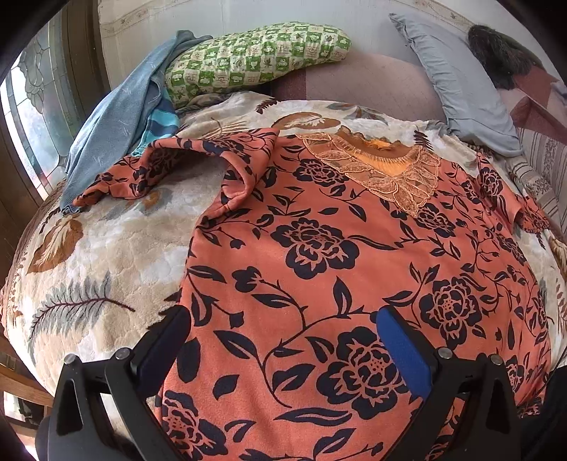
Input: Check which of the point at (215, 273) and the point at (229, 325) is farther from the camera.
Output: The point at (215, 273).
Input: How much further from the camera does the point at (399, 226) appear to be than the point at (460, 327)? A rough figure will do.
Output: 3 inches.
Input: Which is at a greater distance from the camera, the point at (376, 217) or the point at (194, 329)?
Output: The point at (376, 217).
Input: Checking: how far is the point at (426, 261) from my camera right now? A rough figure will do.
Output: 7 inches.
Input: I need the actual distance from the point at (399, 226) to the point at (215, 273), not the on-screen one. A rough figure will do.
Output: 8 inches.
